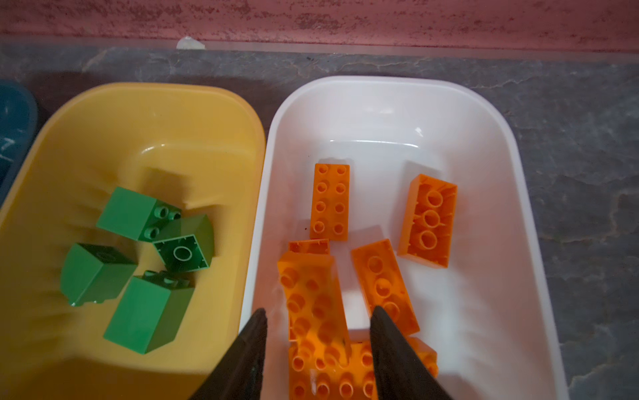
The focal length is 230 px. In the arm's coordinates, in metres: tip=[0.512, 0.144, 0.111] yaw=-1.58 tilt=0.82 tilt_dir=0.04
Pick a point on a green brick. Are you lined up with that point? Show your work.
Green brick: pixel (145, 322)
Where the gripper would land, going straight down: (320, 303)
Error right in the image ≈ -0.116 m
Error up in the image ≈ -0.008 m
Image right, in the arm's axes = (cos(yaw), sin(yaw)) = (cos(-1.58), sin(-1.58)) = (-0.009, -1.000)
Image up, in the arm's axes = (-sin(yaw), cos(yaw)) = (1.000, -0.009)
Move = error right × image right + error up × image up = -0.116 × (-0.009, -1.000) + (-0.008) × (1.000, -0.009) = (-0.007, 0.116) m
Goal = tip + move = (0.512, 0.144) + (-0.007, 0.116) = (0.505, 0.260) m
Distance to move = √((-0.007)² + 0.116²) = 0.116 m
Lined up (within 0.02 m)? 0.116 ≥ 0.02, so no
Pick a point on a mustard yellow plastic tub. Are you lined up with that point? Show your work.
Mustard yellow plastic tub: pixel (171, 142)
Where the gripper would land, going straight down: (320, 303)
Error right in the image ≈ -0.140 m
Error up in the image ≈ 0.135 m
Image right, in the arm's axes = (cos(yaw), sin(yaw)) = (cos(-1.58), sin(-1.58)) = (-0.009, -1.000)
Image up, in the arm's axes = (-sin(yaw), cos(yaw)) = (1.000, -0.009)
Move = error right × image right + error up × image up = -0.140 × (-0.009, -1.000) + 0.135 × (1.000, -0.009) = (0.136, 0.139) m
Goal = tip + move = (0.512, 0.144) + (0.136, 0.139) = (0.648, 0.283) m
Distance to move = √(0.136² + 0.139²) = 0.194 m
Lined up (within 0.02 m)? 0.194 ≥ 0.02, so no
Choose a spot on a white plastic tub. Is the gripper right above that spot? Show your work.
White plastic tub: pixel (402, 128)
Where the gripper would land, going straight down: (320, 303)
Error right in the image ≈ 0.076 m
Error up in the image ≈ 0.133 m
Image right, in the arm's axes = (cos(yaw), sin(yaw)) = (cos(-1.58), sin(-1.58)) = (-0.009, -1.000)
Image up, in the arm's axes = (-sin(yaw), cos(yaw)) = (1.000, -0.009)
Move = error right × image right + error up × image up = 0.076 × (-0.009, -1.000) + 0.133 × (1.000, -0.009) = (0.132, -0.077) m
Goal = tip + move = (0.512, 0.144) + (0.132, -0.077) = (0.644, 0.067) m
Distance to move = √(0.132² + (-0.077)²) = 0.153 m
Lined up (within 0.02 m)? 0.153 ≥ 0.02, so no
